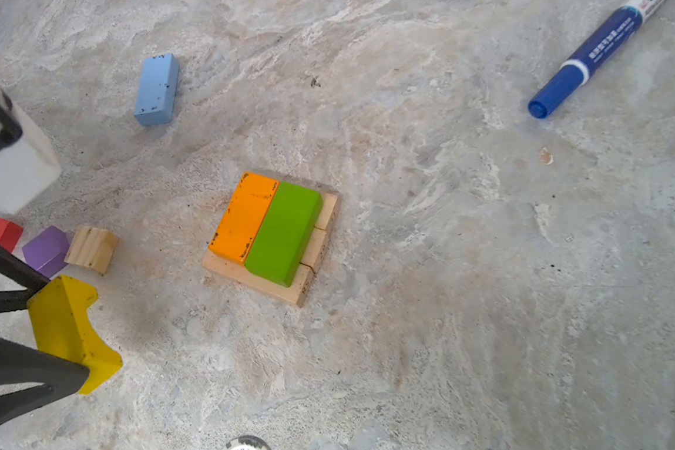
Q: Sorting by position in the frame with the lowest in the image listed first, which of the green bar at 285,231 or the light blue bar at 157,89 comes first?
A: the green bar
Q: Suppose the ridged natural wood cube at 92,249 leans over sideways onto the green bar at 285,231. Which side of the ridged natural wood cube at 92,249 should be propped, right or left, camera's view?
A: right
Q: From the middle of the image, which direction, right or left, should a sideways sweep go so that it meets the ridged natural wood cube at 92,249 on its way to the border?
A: left
